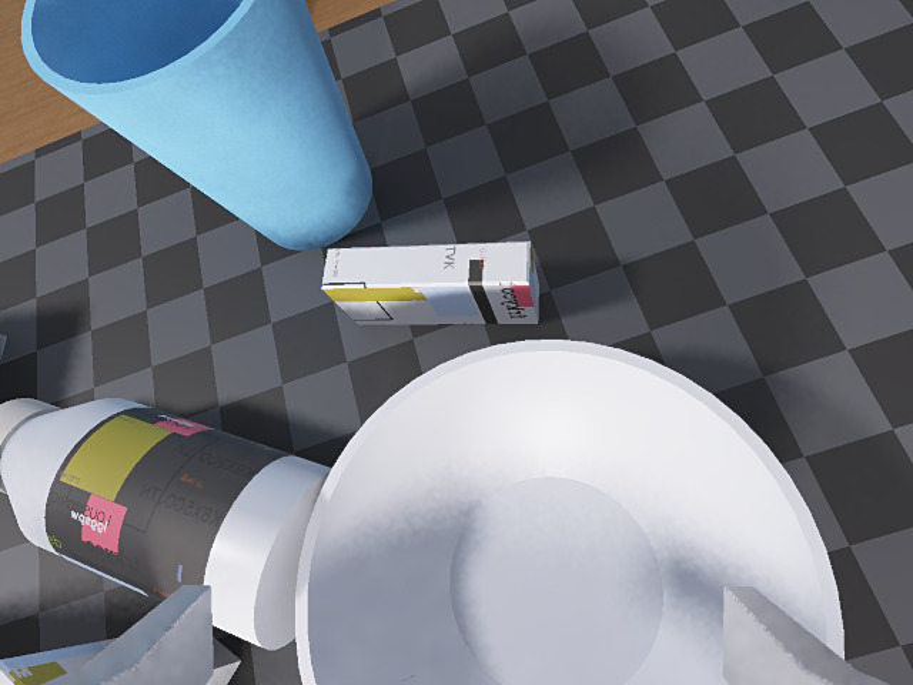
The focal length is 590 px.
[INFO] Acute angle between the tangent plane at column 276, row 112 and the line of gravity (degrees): 6
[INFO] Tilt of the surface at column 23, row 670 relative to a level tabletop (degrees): 90
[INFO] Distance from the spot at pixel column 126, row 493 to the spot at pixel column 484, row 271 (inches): 4.5
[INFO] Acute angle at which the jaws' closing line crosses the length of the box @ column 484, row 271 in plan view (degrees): 4
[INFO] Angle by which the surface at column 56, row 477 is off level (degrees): 3
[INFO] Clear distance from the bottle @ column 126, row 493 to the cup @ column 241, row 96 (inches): 2.7
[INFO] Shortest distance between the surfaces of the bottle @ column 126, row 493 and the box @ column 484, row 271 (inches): 2.0
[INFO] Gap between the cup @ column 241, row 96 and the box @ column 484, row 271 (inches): 0.8
